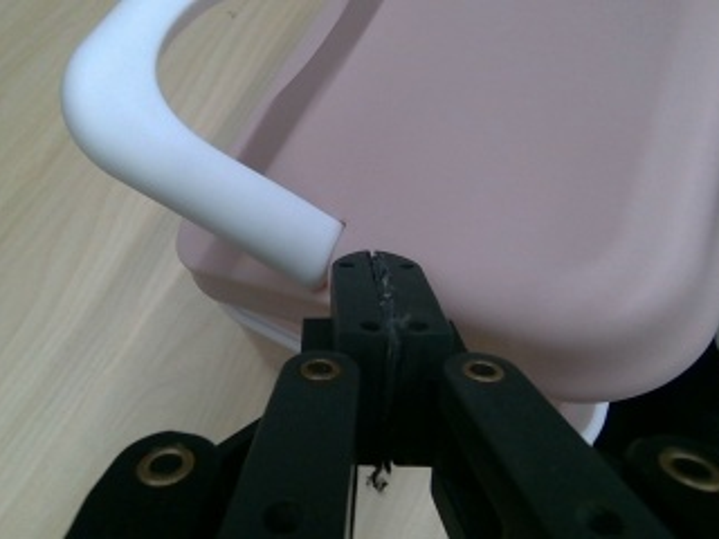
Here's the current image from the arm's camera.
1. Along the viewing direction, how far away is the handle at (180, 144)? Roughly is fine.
Maybe 110 mm.
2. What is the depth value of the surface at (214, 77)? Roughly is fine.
Estimated at 379 mm.
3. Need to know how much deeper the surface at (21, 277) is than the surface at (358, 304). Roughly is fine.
217 mm more distance.
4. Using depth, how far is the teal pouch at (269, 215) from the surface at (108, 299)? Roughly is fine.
There isn't a teal pouch in this view.
